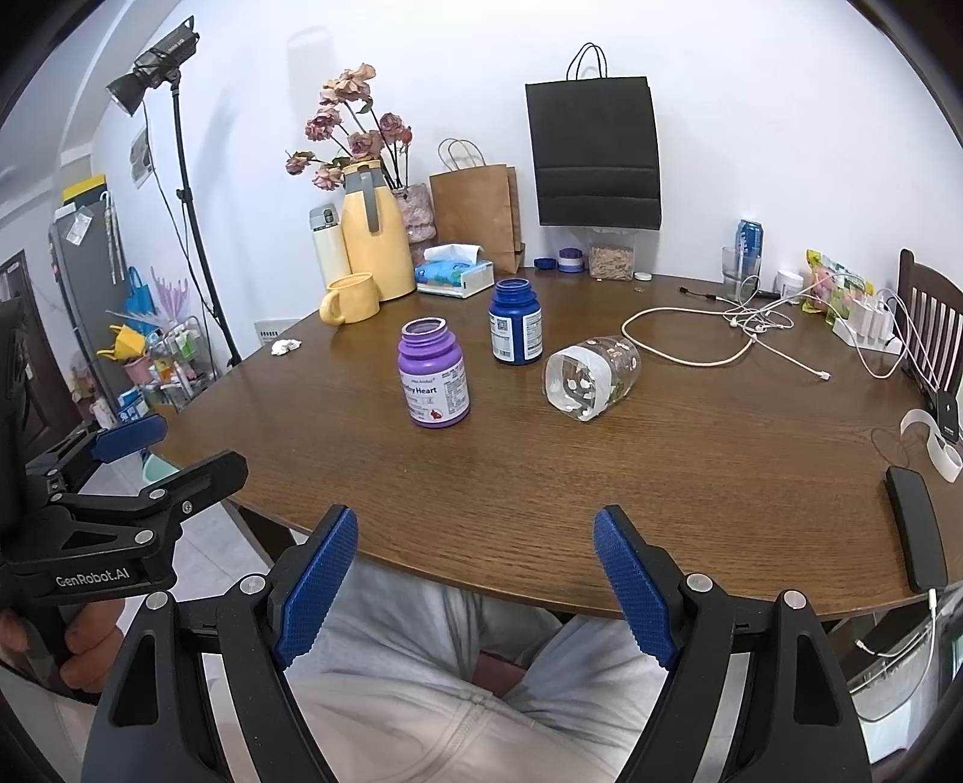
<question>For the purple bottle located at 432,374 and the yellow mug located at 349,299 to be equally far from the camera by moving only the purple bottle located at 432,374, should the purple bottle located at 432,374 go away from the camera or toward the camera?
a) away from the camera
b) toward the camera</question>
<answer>a</answer>
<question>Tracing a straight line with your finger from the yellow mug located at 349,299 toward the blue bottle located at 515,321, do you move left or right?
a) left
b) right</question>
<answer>b</answer>
